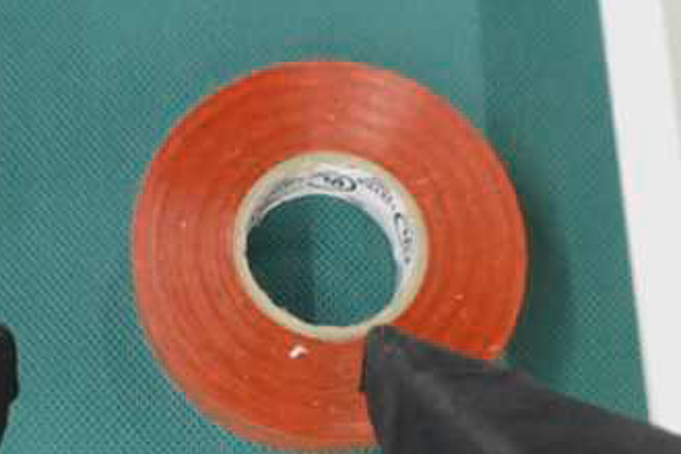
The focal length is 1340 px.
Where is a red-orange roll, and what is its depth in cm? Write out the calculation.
Location: (353, 133)
Endpoints: (160, 359), (481, 138)
Apparent size = sqrt((481 - 160)^2 + (359 - 138)^2) = 390 px
Actual size: about 7.4 cm
Depth = focal length * actual size / apparent size = 1340 * 7.4 / 390 = 25.4 cm
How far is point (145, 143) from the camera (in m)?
0.272
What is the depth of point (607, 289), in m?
0.267
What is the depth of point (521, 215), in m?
0.270
